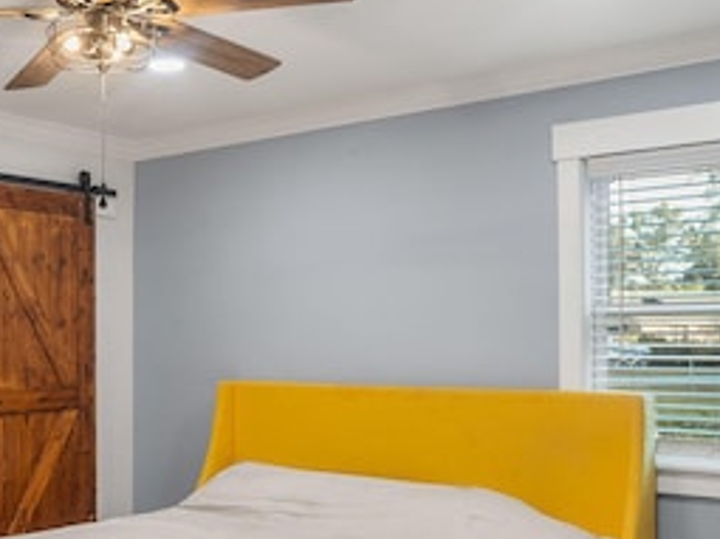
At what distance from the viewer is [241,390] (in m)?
4.81

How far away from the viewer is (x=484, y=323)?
4337 millimetres

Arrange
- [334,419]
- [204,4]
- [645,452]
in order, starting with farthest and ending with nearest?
[334,419], [645,452], [204,4]

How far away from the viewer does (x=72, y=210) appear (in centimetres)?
509

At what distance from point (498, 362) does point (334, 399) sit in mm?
756

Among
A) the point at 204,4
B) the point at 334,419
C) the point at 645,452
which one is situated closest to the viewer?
the point at 204,4

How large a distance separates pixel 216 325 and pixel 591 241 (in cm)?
198

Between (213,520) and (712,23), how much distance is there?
264cm

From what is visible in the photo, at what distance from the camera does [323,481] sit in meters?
4.15

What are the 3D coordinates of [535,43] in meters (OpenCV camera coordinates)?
(0.63, -0.84, 3.96)

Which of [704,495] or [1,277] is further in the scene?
[1,277]

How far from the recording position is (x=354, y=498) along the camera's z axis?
156 inches

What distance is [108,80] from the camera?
4203 mm

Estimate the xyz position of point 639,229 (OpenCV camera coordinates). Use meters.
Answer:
(1.09, -0.14, 4.17)

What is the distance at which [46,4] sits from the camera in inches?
127

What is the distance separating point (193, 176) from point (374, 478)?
206 centimetres

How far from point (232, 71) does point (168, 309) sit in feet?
8.26

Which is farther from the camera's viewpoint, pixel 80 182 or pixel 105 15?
pixel 80 182

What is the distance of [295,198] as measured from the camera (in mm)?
4922

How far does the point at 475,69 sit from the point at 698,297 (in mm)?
1281

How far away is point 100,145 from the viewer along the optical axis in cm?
528

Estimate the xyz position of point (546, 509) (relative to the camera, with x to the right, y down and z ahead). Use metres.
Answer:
(0.71, 0.95, 3.86)

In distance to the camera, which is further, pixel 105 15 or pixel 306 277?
pixel 306 277
